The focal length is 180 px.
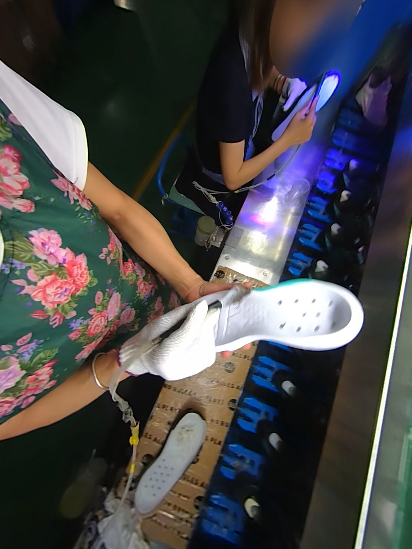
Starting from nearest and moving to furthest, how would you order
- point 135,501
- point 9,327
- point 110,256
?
1. point 9,327
2. point 110,256
3. point 135,501

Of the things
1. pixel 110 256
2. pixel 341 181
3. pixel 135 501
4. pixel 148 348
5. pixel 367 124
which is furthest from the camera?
pixel 367 124

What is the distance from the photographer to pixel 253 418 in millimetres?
588

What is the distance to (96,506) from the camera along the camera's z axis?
487 mm

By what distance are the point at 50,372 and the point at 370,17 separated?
1507 mm

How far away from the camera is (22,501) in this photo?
1.866 ft

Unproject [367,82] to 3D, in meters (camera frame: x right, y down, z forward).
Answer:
(0.757, -0.900, 0.859)

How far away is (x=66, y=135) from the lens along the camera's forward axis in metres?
0.204

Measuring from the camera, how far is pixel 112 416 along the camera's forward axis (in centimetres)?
76.7

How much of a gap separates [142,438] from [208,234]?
0.688 metres

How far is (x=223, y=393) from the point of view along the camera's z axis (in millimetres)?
576

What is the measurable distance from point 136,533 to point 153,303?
1.831 feet

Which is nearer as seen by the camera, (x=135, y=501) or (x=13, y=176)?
(x=13, y=176)

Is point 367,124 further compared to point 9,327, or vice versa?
point 367,124

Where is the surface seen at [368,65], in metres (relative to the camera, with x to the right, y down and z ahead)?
(0.739, -0.955, 0.834)

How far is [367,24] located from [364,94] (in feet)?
0.766

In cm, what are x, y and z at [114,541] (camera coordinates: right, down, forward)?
(-22.7, 66.1, 45.2)

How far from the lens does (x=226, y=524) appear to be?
1.651ft

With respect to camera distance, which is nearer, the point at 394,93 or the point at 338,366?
the point at 338,366

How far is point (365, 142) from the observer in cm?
85.0

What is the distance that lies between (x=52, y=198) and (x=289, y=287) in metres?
0.296

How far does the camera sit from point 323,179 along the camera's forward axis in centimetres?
80.6

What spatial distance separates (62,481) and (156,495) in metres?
0.380
